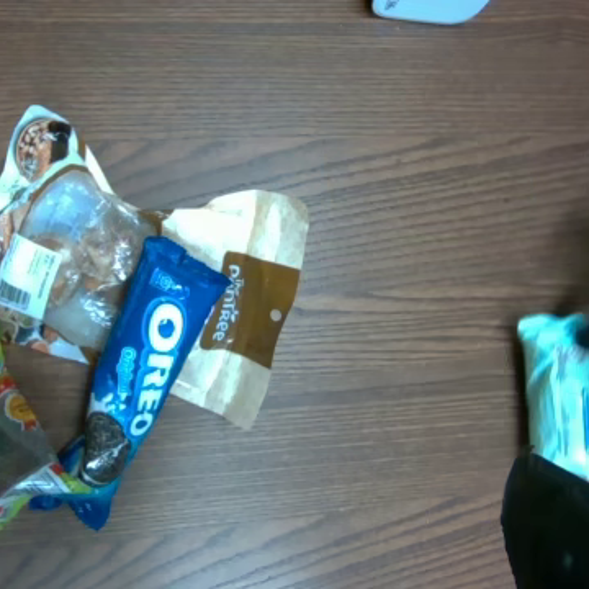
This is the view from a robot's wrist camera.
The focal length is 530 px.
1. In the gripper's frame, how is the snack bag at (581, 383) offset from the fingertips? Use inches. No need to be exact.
11 inches to the right, 6 inches down, 10 inches forward
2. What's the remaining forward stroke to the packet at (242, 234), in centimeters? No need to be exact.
25 centimeters
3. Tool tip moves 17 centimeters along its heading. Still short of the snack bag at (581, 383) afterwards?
Yep
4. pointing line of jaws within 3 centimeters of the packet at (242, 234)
Nope
